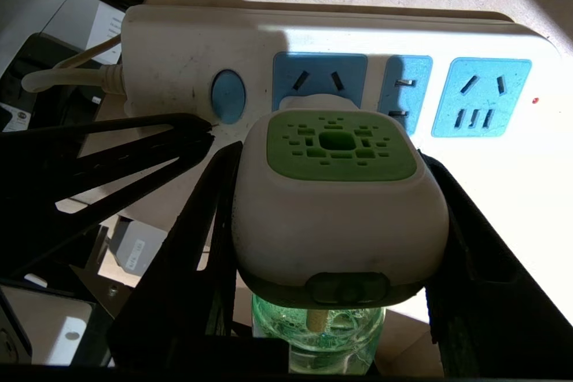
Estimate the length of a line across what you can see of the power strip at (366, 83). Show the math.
Real span: about 16.6 cm
Endpoints: (124, 73), (543, 91)
Apparent span = sqrt((543 - 124)^2 + (91 - 73)^2) = 419 px
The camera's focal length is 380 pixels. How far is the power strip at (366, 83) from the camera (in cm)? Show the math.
Distance from the camera = focal length * real span / apparent span = 380 * 16.6 / 419 = 15.1 cm
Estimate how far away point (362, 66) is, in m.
0.141
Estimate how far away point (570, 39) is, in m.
0.180
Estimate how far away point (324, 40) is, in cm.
13.4
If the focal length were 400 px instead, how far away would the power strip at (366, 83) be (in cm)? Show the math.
Distance from the camera = focal length * real span / apparent span = 400 * 16.6 / 419 = 15.8 cm
